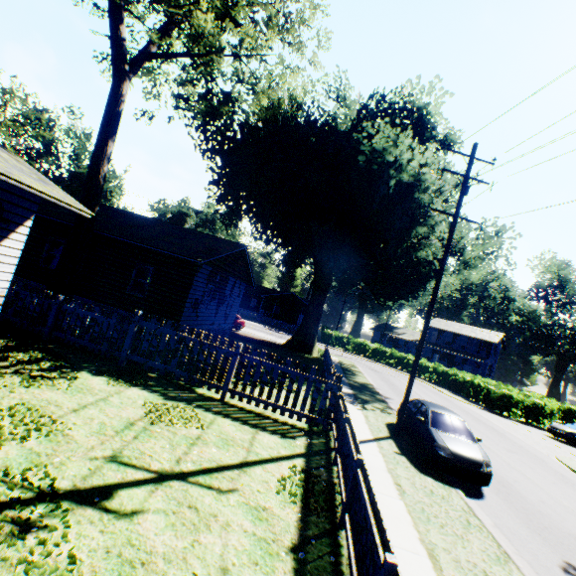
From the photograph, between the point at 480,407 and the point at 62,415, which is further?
the point at 480,407

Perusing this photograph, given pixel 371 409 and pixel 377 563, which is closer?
pixel 377 563

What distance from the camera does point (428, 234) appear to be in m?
23.9

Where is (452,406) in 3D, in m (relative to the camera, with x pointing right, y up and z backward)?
(12.63, -9.11, -24.05)

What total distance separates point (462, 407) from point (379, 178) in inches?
750

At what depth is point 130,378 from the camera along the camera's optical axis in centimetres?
987

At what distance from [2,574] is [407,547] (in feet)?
18.9

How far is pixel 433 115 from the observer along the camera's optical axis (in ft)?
97.0

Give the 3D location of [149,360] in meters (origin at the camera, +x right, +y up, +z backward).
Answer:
(-4.76, -2.49, -11.06)

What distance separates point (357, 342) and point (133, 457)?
143 feet

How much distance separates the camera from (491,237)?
2679cm

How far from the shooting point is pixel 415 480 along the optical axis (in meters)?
8.47

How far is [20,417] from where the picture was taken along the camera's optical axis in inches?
247

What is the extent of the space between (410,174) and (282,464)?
2014 centimetres

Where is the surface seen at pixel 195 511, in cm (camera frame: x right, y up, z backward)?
(-147, -357, -508)

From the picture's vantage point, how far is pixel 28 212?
916 centimetres

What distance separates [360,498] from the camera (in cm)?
521

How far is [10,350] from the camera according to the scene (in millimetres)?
9418

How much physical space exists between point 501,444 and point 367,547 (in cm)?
1631

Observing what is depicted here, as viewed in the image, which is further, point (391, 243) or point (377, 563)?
point (391, 243)

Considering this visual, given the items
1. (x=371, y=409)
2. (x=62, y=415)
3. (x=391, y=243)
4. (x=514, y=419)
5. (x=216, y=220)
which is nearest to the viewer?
(x=62, y=415)

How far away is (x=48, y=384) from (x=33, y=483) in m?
3.94

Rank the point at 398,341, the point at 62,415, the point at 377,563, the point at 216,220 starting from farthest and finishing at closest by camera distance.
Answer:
the point at 216,220 > the point at 398,341 > the point at 62,415 > the point at 377,563
